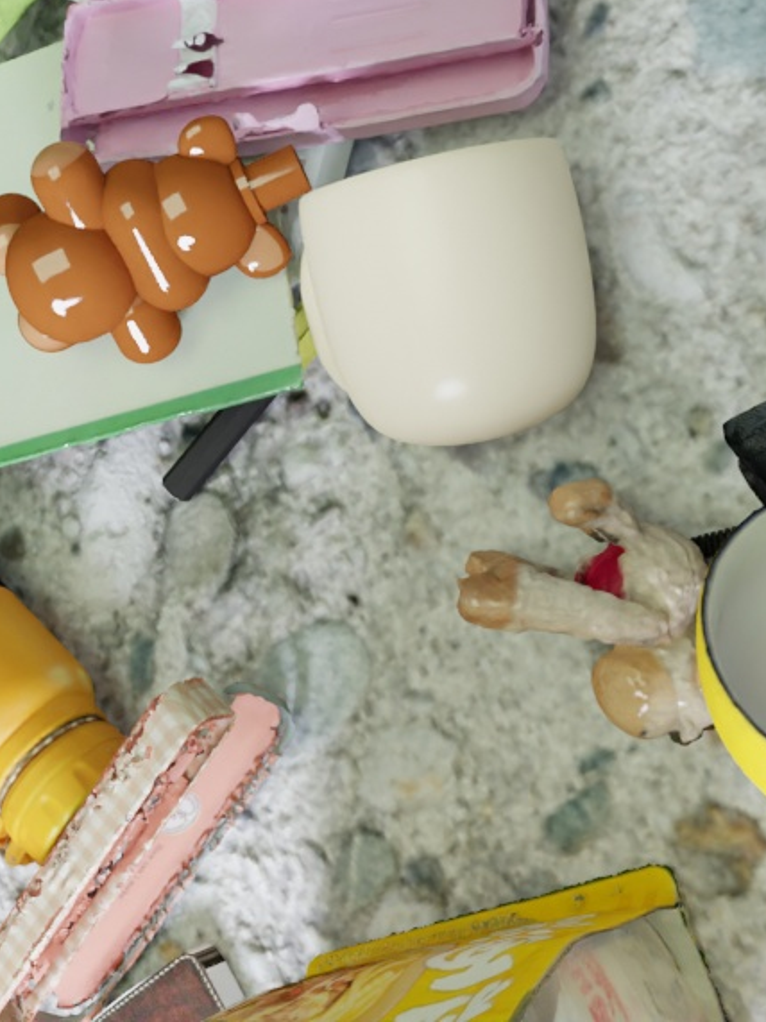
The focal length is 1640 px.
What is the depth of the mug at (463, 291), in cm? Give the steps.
Edge pixels: (446, 151), (446, 447)
Actual span ≈ 10.8 cm
Span in pixels = 447 - 151 = 296 px
Depth = focal length * actual span / span in pixels = 1640 * 10.8 / 296 = 59.8 cm
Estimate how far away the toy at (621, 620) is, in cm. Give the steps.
Edge pixels: (469, 554), (710, 725)
Actual span ≈ 10.3 cm
Span in pixels = sqrt((710 - 469)^2 + (725 - 554)^2) = 296 px
Depth = focal length * actual span / span in pixels = 1640 * 10.3 / 296 = 57.1 cm
